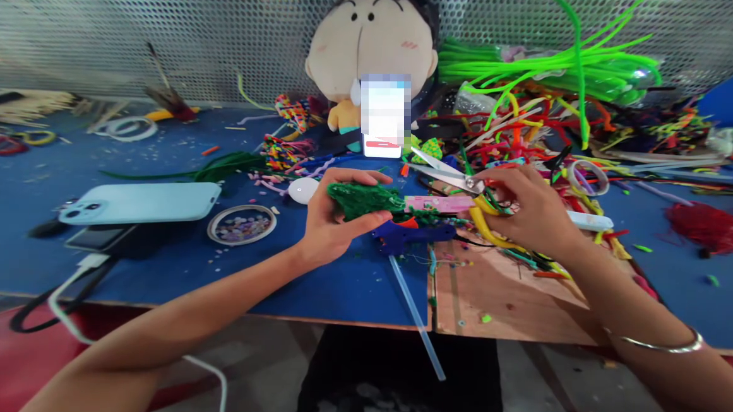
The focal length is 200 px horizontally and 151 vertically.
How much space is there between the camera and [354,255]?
263 millimetres

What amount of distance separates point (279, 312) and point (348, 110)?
448 mm

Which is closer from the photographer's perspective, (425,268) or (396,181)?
(425,268)

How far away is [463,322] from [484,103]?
462 millimetres

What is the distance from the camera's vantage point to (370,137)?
0.396 m

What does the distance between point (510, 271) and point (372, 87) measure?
41.0 centimetres

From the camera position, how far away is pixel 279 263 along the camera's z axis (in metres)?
0.196

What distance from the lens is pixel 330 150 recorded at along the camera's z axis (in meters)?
0.452

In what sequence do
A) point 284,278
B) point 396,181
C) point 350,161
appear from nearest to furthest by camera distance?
point 284,278 → point 396,181 → point 350,161

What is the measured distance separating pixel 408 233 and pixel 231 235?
0.253 meters

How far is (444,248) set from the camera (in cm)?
26.9

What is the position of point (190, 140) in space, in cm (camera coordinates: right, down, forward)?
(-39.7, -19.7, 52.1)

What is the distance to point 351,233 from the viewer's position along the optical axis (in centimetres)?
16.4

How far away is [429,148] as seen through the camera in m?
0.364

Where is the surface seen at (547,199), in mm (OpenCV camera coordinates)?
(160, -8, 164)

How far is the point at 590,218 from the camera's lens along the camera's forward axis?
264mm

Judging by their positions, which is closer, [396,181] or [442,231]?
[442,231]

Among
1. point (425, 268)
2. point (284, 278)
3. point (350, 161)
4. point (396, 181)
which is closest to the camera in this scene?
point (284, 278)

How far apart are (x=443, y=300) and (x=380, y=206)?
0.579ft

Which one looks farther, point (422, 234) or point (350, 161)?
point (350, 161)

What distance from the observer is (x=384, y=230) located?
270mm

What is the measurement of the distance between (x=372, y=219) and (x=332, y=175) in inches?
2.27

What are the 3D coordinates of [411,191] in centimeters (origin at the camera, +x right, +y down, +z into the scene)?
(7.9, -3.3, 34.4)
